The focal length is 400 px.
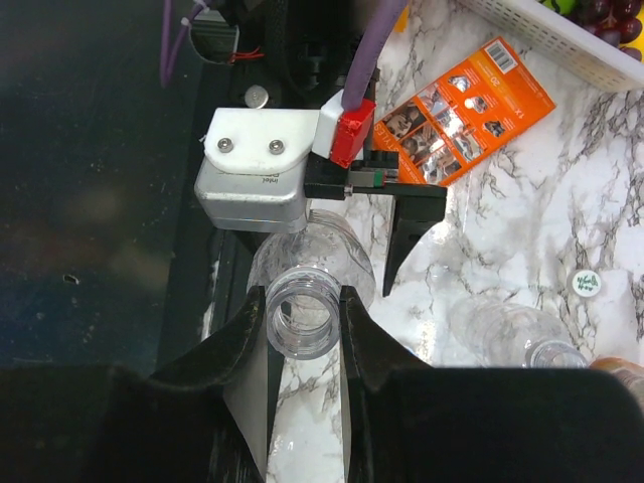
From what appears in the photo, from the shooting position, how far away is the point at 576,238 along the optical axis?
42.9cm

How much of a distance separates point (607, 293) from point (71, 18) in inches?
29.16

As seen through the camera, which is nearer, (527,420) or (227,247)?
(527,420)

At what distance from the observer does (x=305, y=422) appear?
46.5 cm

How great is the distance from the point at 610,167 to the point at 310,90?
384 mm

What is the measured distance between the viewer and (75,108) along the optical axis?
517 mm

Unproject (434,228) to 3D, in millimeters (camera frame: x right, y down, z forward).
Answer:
(125, -17, 450)

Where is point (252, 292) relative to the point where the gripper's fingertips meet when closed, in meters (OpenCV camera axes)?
(-0.019, -0.003, -0.013)

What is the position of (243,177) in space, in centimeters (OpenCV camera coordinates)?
(-3.0, -2.4, 14.5)

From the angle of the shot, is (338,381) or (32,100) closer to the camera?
(338,381)

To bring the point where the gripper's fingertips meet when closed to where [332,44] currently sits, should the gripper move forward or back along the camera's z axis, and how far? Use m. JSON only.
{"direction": "forward", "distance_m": 0.049}

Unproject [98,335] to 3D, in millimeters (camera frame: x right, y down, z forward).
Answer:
(-291, 118, 503)

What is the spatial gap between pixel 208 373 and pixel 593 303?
47.3 centimetres

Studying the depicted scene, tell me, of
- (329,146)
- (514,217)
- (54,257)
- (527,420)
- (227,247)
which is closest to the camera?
(527,420)

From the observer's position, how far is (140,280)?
497 mm

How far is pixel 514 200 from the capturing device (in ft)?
1.442

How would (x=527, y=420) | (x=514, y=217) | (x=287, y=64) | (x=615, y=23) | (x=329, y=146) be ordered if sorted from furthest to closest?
1. (x=514, y=217)
2. (x=615, y=23)
3. (x=287, y=64)
4. (x=329, y=146)
5. (x=527, y=420)

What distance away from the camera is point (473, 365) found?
44.1 centimetres

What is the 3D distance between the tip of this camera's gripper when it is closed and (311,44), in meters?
0.132

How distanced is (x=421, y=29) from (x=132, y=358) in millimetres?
534

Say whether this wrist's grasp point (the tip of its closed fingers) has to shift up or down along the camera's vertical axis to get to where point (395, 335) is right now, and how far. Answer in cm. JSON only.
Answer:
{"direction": "down", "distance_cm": 8.6}

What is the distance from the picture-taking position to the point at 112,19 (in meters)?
0.513

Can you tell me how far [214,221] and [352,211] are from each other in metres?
0.316

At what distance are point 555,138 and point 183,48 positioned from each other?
0.460 m

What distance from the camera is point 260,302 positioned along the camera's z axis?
0.123 meters

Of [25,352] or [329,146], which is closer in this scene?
[329,146]

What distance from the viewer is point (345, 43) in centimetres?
19.5
